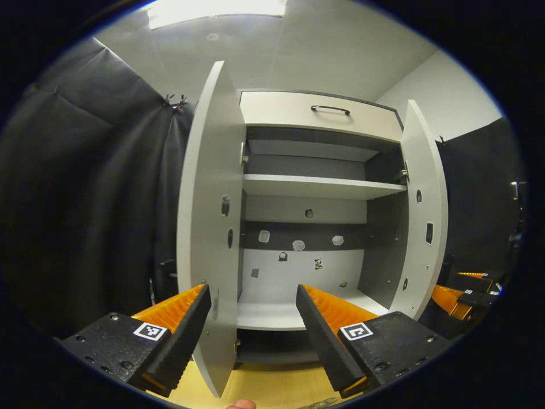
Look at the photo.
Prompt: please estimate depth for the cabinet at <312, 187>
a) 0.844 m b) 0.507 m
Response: b)

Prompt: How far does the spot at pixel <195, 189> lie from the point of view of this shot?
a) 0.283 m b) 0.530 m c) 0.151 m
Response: c)

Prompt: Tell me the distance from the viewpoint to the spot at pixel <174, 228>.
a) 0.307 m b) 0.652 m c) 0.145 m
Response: b)

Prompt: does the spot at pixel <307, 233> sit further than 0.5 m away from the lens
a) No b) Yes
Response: b)

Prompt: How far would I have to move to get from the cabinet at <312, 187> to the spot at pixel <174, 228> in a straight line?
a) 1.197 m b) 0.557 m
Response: b)

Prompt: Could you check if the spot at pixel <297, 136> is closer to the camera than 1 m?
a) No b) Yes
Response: b)

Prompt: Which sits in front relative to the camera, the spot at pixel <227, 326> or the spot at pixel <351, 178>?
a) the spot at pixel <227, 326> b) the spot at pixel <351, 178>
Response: a)

